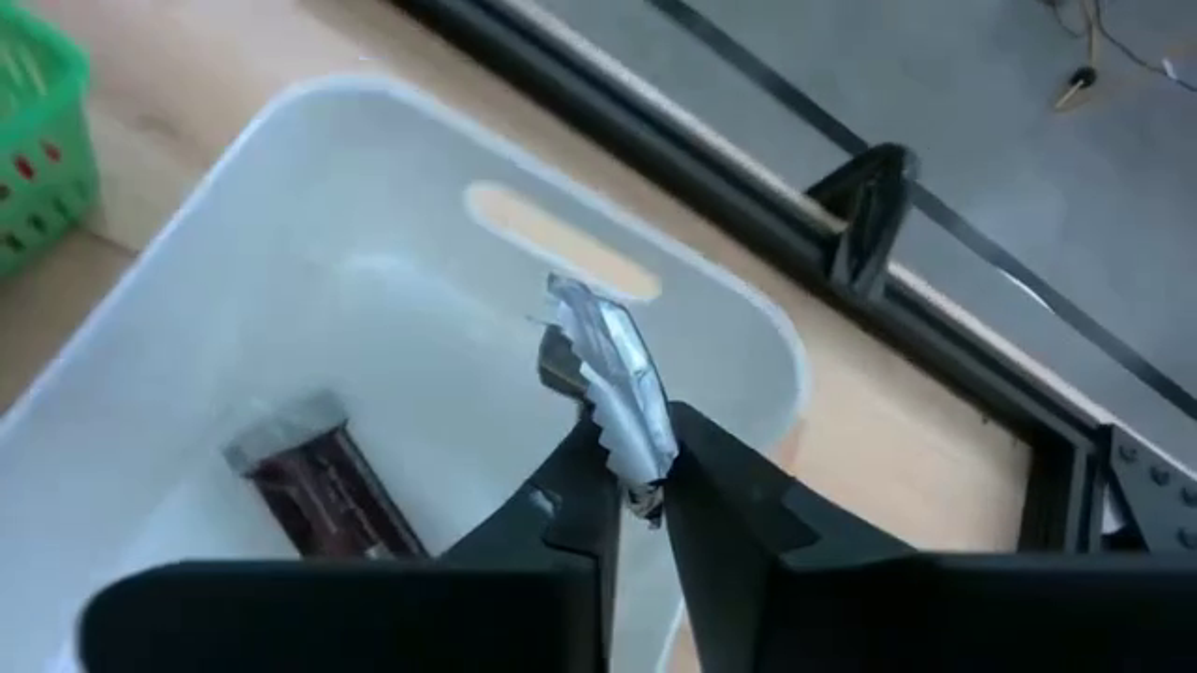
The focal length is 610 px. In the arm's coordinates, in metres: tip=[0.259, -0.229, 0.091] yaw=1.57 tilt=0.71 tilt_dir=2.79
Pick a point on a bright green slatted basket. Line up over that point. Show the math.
Bright green slatted basket: pixel (47, 161)
Going straight down, the gripper lands at: (541, 474)
Gap right in the image ≈ -0.133 m
Gap up in the image ≈ 0.068 m
Image right, in the arm's axes = (cos(yaw), sin(yaw)) = (cos(1.57), sin(1.57)) = (0.001, 1.000)
Image up, in the arm's axes = (-sin(yaw), cos(yaw)) = (-1.000, 0.001)
Move = gap right * image right + gap up * image up = -0.133 * (0.001, 1.000) + 0.068 * (-1.000, 0.001) = (-0.068, -0.133) m
New position = tip + move = (0.259, -0.229) + (-0.068, -0.133) = (0.191, -0.362) m
Length of the move = sqrt((-0.068)^2 + (-0.133)^2) = 0.149 m
Lined up to begin with (within 0.02 m)? 0.149 >= 0.02, so no
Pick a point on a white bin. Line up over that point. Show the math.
White bin: pixel (326, 279)
Going straight down, the gripper lands at: (541, 474)
Gap right in the image ≈ -0.073 m
Gap up in the image ≈ 0.058 m
Image right, in the arm's axes = (cos(yaw), sin(yaw)) = (cos(1.57), sin(1.57)) = (0.001, 1.000)
Image up, in the arm's axes = (-sin(yaw), cos(yaw)) = (-1.000, 0.001)
Move = gap right * image right + gap up * image up = -0.073 * (0.001, 1.000) + 0.058 * (-1.000, 0.001) = (-0.058, -0.073) m
New position = tip + move = (0.259, -0.229) + (-0.058, -0.073) = (0.201, -0.302) m
Length of the move = sqrt((-0.058)^2 + (-0.073)^2) = 0.093 m
Lined up to begin with (within 0.02 m)? 0.093 >= 0.02, so no
